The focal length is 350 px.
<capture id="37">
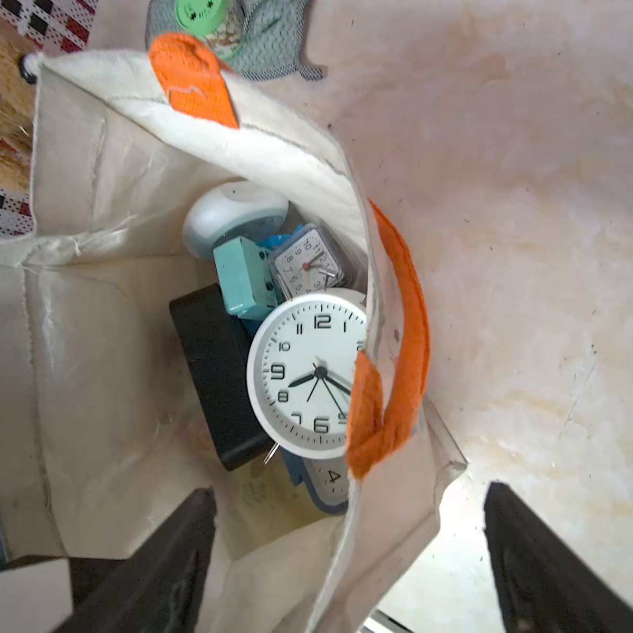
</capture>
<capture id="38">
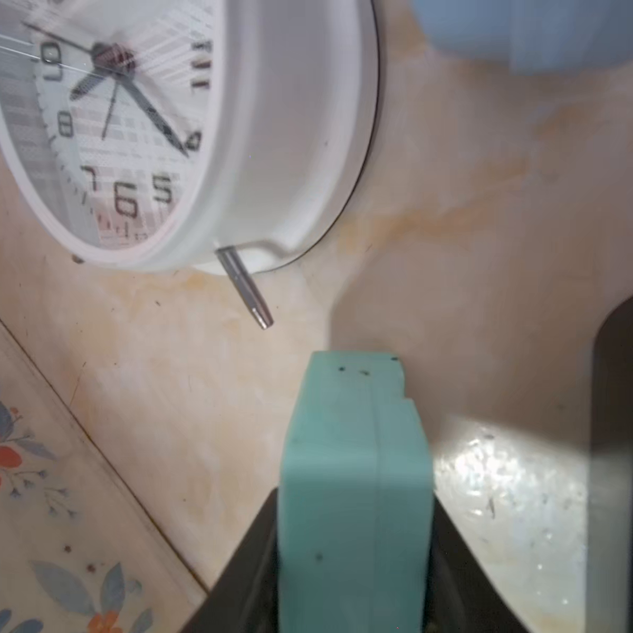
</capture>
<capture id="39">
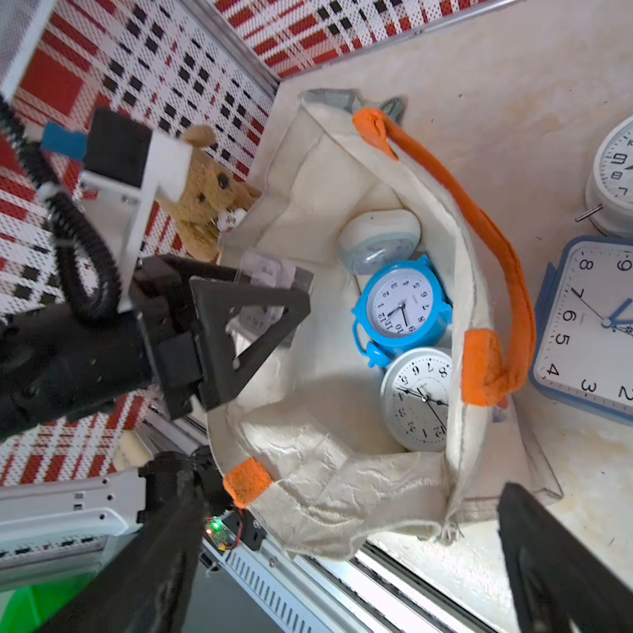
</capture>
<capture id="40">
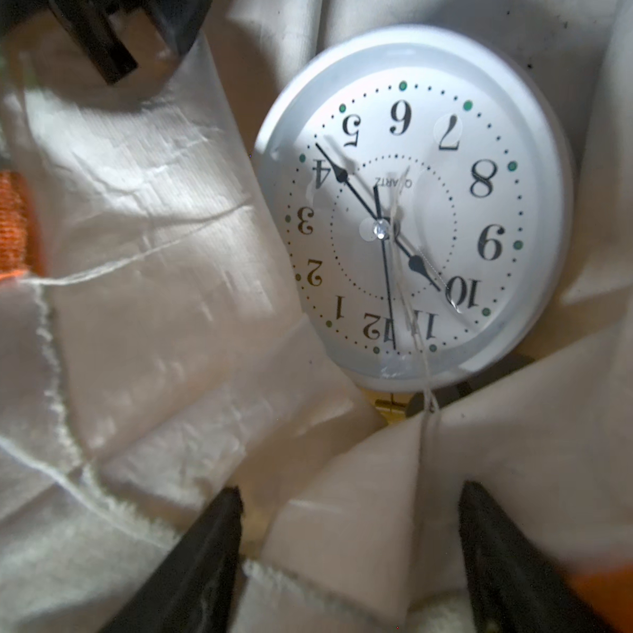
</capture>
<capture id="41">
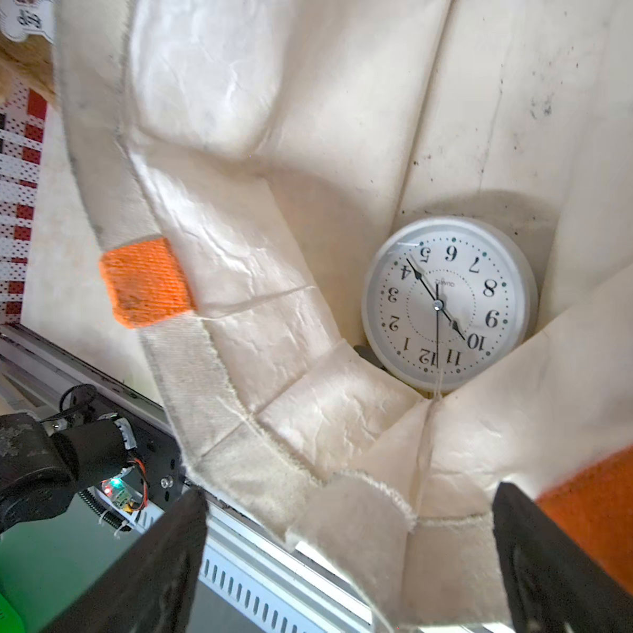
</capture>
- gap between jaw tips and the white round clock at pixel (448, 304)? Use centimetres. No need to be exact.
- about 15 cm
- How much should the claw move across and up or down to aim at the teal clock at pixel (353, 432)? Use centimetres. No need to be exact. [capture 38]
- right 0 cm, up 3 cm
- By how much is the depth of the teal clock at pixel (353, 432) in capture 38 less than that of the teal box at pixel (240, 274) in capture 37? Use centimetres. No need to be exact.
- 23 cm
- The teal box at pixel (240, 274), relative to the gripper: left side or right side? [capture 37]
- left
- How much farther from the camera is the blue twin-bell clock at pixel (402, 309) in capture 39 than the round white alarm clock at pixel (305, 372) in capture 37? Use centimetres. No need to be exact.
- 19 cm
